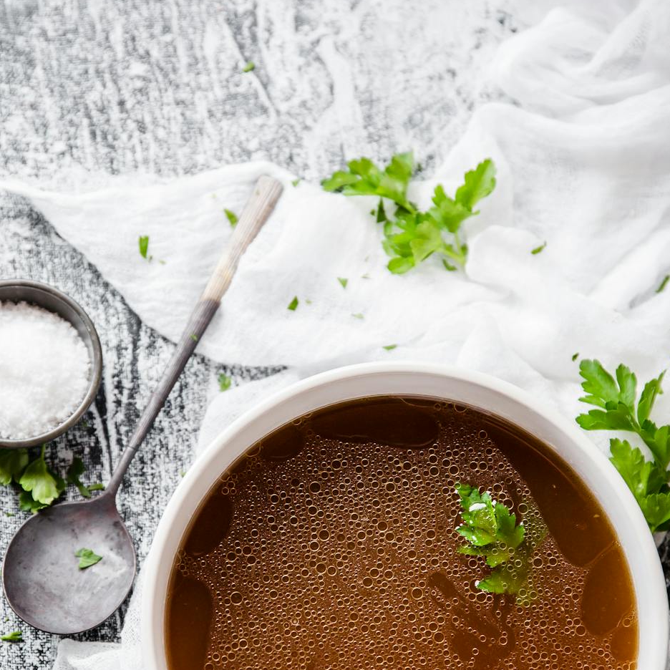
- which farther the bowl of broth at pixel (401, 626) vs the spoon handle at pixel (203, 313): the spoon handle
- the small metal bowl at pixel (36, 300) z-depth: 54.9 cm
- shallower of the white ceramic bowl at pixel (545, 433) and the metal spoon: the white ceramic bowl
